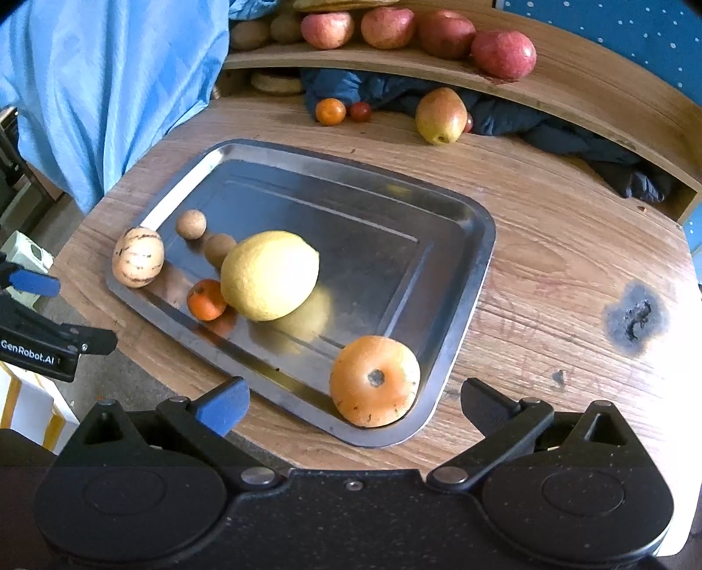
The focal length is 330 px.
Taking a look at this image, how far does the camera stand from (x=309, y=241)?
25.6 cm

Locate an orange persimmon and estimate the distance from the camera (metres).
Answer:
(375,380), 0.160 metres

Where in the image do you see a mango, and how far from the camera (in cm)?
(440, 114), 27.1 cm

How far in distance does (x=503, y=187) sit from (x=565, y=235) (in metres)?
0.075

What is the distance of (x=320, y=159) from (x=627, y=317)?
0.305 meters

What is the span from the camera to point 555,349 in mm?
197

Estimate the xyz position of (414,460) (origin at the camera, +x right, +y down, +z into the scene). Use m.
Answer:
(0.034, 0.092, 0.173)

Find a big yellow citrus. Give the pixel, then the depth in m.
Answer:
(270, 275), 0.186 m

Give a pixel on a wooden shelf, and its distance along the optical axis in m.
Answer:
(570, 74), 0.266 m

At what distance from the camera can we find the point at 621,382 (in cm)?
17.7

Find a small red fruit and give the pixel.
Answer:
(359, 111)

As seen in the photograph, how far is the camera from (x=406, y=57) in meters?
0.298

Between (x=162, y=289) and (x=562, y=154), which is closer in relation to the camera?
(x=162, y=289)

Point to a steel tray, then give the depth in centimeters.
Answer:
[460,280], 22.4 centimeters

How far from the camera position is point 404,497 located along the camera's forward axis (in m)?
0.051

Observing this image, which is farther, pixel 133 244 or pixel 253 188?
pixel 253 188

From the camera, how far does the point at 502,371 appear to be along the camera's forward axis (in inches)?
7.64

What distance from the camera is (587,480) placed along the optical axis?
4.6 centimetres

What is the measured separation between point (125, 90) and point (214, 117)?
0.469 feet

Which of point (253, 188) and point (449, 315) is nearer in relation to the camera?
point (449, 315)

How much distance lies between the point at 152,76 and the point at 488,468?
0.529m

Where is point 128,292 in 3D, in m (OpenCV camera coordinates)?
(-0.188, -0.008, 0.226)

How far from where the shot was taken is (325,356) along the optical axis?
0.685 ft
